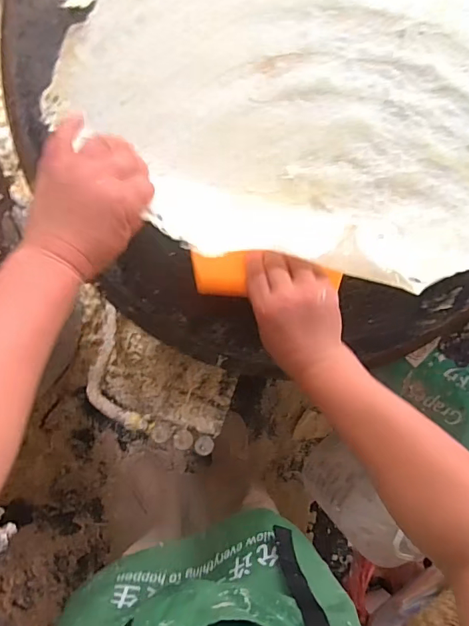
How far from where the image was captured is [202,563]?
0.719m

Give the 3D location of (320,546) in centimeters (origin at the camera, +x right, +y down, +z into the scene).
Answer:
(26.5, 73.0, 131.2)

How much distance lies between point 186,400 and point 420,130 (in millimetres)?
433

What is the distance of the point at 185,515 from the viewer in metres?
1.091

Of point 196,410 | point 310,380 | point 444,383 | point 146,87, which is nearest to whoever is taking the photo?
point 310,380

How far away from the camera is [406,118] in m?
0.583

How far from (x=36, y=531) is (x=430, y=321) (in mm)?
1204

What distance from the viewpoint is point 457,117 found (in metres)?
0.590

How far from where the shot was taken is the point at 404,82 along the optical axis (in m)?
0.583

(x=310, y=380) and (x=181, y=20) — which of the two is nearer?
(x=310, y=380)

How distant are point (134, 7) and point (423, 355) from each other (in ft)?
2.085

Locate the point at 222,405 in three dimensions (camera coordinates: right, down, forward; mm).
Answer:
(-15, 137, 630)

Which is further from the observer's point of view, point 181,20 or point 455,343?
point 455,343

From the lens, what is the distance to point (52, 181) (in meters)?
0.412

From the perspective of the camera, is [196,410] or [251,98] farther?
[196,410]

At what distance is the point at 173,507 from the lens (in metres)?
1.114

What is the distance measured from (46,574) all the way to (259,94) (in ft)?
4.344

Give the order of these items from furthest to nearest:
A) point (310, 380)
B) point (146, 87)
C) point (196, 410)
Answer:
point (196, 410) → point (146, 87) → point (310, 380)

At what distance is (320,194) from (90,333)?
2.813 ft

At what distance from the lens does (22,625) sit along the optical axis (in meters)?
1.194

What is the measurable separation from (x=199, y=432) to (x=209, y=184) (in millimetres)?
310

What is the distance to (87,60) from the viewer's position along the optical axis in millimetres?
555

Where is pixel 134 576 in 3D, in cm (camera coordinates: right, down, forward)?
(-16.4, 43.5, 69.6)
